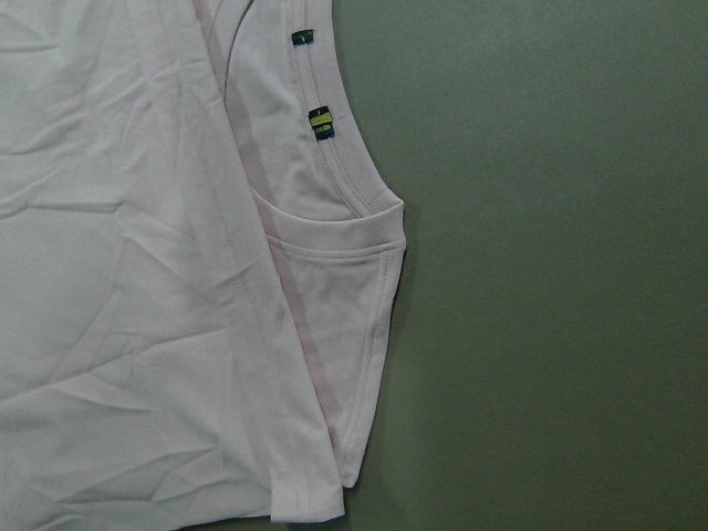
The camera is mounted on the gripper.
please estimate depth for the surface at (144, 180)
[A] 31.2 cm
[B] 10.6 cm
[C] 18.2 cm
[A] 31.2 cm
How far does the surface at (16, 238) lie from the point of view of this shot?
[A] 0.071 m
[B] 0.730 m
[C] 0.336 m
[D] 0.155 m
[C] 0.336 m
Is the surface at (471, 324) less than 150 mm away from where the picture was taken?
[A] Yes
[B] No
[B] No
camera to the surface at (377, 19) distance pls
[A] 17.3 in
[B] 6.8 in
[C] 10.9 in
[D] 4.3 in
[C] 10.9 in
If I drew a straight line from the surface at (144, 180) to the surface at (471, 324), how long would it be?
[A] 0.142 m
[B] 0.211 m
[B] 0.211 m
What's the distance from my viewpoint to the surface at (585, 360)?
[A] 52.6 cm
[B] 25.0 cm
[B] 25.0 cm
